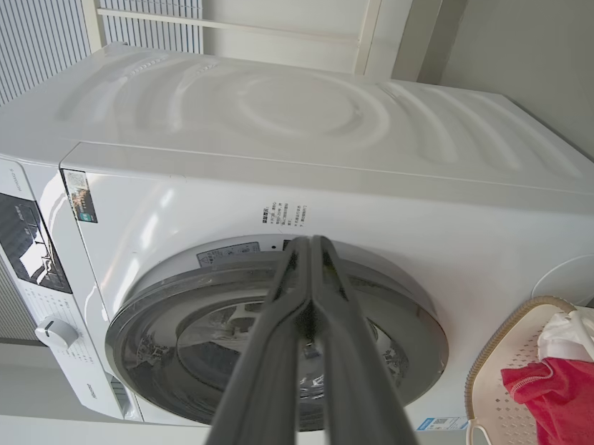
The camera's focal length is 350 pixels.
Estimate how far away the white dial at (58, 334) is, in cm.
51.2
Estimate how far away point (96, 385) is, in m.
0.623
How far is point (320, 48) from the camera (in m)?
1.221
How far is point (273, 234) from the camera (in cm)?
41.5
